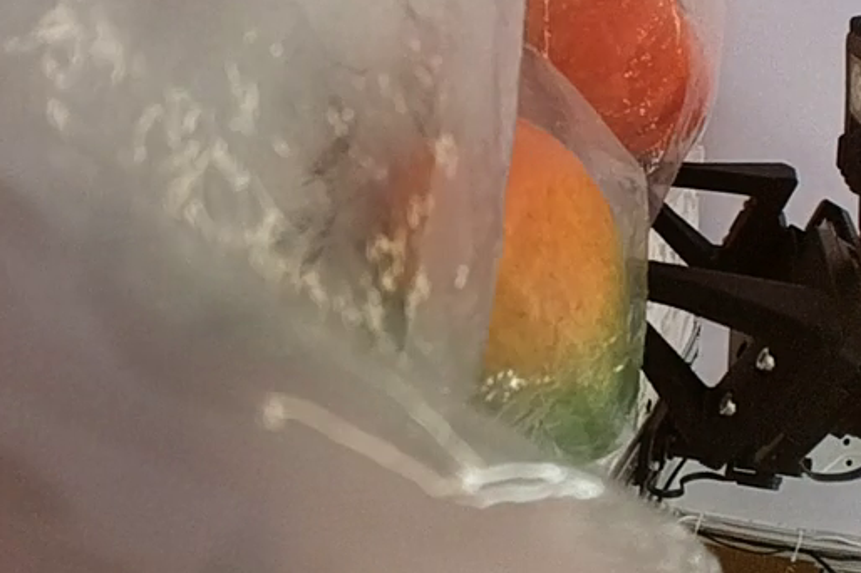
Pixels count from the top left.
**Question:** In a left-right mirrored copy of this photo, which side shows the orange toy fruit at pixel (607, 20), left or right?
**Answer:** left

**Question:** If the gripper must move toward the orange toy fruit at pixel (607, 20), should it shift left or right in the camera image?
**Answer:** right

